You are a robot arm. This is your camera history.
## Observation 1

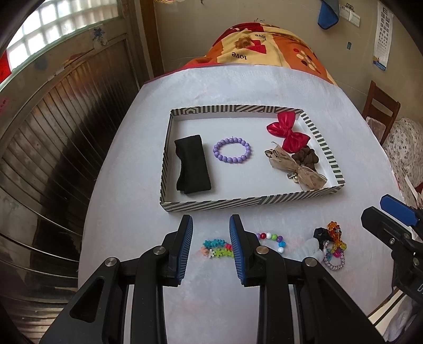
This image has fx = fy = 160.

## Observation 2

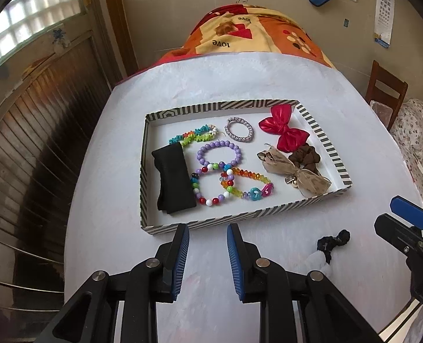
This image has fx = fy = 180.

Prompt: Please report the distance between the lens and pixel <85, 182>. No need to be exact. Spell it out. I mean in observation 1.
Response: thirty-five centimetres

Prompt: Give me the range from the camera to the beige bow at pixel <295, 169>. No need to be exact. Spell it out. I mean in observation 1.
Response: twenty-six centimetres

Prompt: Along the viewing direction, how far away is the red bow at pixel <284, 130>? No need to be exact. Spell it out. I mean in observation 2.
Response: thirty-one centimetres

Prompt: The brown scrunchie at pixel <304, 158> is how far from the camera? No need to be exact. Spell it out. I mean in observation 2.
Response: twenty-eight centimetres

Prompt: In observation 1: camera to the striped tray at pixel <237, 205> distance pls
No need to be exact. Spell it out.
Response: twenty-four centimetres

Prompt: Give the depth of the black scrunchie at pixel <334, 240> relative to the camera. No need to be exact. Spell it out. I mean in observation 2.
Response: twenty centimetres

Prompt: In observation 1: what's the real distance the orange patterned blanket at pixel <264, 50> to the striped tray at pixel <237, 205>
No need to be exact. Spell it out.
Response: fifty-six centimetres

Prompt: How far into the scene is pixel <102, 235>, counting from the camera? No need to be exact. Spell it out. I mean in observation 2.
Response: twenty-three centimetres

